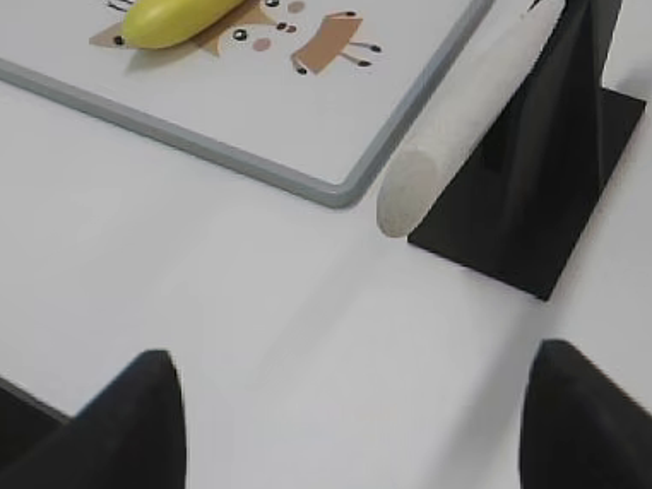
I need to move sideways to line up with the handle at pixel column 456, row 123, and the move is 1.4 inches to the right.
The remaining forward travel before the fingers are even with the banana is 16.4 inches.
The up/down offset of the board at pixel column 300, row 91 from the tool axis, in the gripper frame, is 2.1 inches down.
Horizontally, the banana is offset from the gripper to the left.
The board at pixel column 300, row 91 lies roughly 15.4 inches from the fingertips.
